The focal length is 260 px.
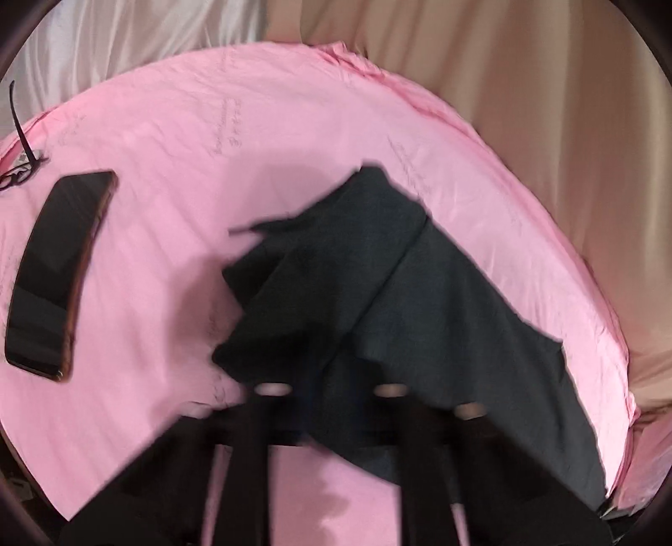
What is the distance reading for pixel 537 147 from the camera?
27.7cm

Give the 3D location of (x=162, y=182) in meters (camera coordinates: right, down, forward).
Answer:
(-0.131, -0.070, 0.156)

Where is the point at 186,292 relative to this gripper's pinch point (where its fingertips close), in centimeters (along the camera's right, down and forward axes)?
(-8.6, -2.4, 0.2)

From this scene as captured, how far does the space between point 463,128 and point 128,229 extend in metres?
0.487

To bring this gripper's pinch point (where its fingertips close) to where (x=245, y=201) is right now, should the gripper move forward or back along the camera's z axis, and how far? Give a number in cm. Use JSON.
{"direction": "forward", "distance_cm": 4.4}

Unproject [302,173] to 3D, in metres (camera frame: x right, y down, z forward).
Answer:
(-0.027, -0.085, 0.206)

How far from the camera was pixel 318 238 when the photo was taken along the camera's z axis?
0.142 m

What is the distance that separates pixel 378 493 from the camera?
0.373 ft

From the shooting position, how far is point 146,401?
97 millimetres

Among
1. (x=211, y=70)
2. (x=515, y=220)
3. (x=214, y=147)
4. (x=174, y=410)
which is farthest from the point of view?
(x=515, y=220)

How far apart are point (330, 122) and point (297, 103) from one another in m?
0.051

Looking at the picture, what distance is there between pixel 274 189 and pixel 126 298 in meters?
0.132

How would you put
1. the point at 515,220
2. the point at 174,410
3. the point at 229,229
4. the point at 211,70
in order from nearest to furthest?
the point at 174,410
the point at 229,229
the point at 211,70
the point at 515,220

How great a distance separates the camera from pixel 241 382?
121mm

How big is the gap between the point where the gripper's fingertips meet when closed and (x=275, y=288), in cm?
4.1

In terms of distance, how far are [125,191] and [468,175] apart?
40.8 cm

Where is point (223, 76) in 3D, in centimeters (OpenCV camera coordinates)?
(-15.1, -26.9, 25.0)

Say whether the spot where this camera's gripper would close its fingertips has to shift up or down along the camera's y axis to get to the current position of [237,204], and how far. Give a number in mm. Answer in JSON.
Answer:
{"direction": "up", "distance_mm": 84}

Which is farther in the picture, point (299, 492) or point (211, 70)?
point (211, 70)

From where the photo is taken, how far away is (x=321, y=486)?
0.108 metres

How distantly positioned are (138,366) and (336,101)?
356 mm

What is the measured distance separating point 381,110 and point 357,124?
0.290 feet

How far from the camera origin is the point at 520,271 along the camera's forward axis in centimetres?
26.8

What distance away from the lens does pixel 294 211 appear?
185 mm

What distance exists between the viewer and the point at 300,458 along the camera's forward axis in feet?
0.372

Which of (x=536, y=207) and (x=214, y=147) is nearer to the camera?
(x=214, y=147)
